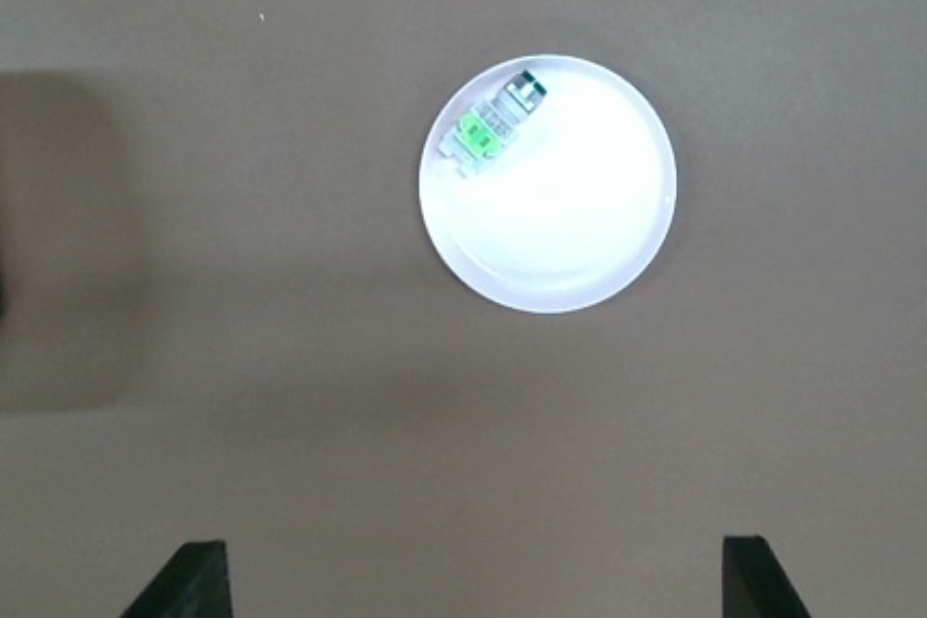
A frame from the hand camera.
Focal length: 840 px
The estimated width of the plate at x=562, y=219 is 0.184 m.
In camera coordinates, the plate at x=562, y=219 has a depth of 0.615 m.
